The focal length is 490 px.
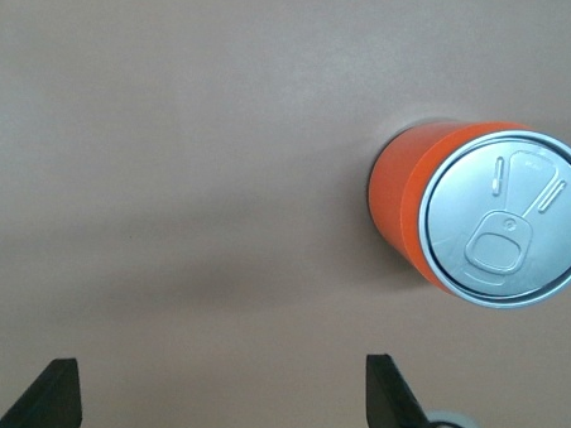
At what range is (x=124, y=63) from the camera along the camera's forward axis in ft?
2.06

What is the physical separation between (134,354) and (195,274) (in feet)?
0.49

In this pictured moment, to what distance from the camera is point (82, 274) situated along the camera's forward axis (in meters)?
0.68

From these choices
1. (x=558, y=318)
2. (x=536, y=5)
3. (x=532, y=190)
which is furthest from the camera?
(x=558, y=318)

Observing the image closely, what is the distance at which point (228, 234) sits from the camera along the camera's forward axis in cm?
66.9

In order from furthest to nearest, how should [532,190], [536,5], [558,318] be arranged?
1. [558,318]
2. [536,5]
3. [532,190]

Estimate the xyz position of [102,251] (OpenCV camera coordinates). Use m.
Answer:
(-0.255, 0.053, 0.672)

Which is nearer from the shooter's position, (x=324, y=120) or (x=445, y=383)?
(x=324, y=120)

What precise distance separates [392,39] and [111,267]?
0.49 metres

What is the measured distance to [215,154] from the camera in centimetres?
65.0

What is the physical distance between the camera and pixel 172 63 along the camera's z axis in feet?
2.06

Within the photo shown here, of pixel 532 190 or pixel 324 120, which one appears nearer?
pixel 532 190

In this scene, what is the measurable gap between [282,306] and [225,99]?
0.964ft

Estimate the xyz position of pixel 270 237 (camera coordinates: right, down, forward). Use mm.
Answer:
(-21, 32, 671)

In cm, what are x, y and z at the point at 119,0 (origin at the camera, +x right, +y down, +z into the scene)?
(-21.8, -28.1, 61.3)

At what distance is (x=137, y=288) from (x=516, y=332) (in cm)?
52.7

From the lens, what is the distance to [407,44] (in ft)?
2.06

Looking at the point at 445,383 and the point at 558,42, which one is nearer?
the point at 558,42

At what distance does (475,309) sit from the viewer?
2.265 ft

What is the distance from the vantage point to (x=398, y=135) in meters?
0.65

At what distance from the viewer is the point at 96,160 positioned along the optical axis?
2.133ft

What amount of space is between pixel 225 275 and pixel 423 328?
0.28 metres

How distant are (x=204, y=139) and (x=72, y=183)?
19.3cm
